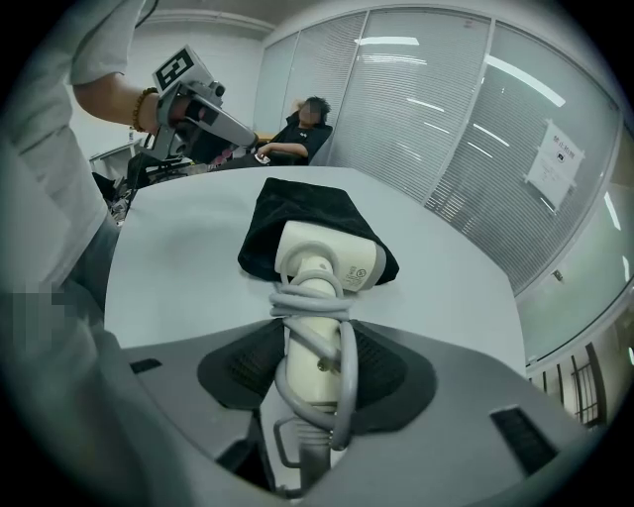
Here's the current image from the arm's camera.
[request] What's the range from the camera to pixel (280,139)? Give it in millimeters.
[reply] Around 1147 millimeters
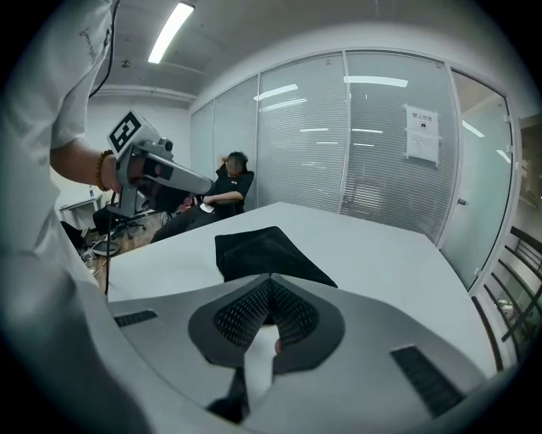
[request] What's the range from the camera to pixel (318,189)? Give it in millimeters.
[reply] Around 1242 millimeters
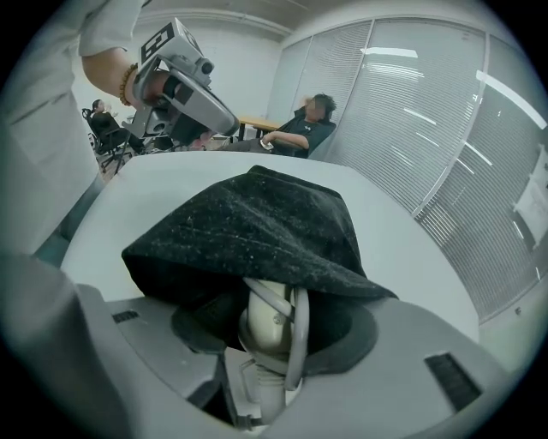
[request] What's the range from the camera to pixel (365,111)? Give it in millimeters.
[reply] Around 839 millimeters
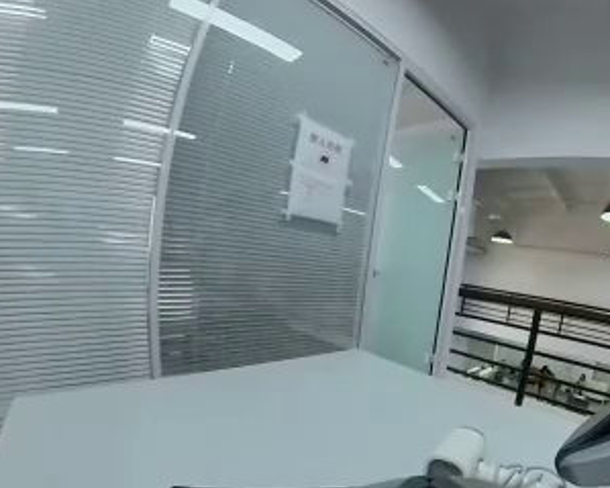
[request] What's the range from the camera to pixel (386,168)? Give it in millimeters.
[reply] Around 1771 millimeters
